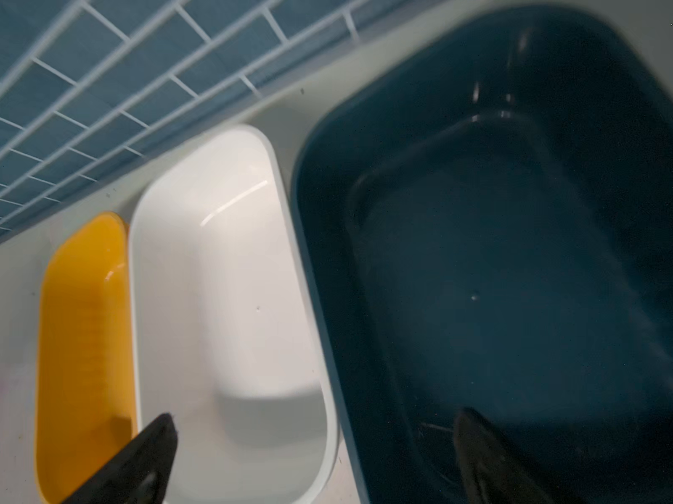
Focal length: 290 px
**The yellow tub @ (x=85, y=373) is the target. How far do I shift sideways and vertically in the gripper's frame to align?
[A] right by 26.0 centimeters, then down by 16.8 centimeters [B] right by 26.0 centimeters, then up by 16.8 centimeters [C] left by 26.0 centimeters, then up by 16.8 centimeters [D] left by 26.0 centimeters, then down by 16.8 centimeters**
D

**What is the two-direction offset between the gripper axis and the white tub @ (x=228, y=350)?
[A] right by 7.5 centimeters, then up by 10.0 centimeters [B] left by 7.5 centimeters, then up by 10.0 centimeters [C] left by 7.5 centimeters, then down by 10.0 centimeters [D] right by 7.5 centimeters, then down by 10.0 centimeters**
C

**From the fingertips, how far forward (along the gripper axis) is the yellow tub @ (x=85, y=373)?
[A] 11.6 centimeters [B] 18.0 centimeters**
B

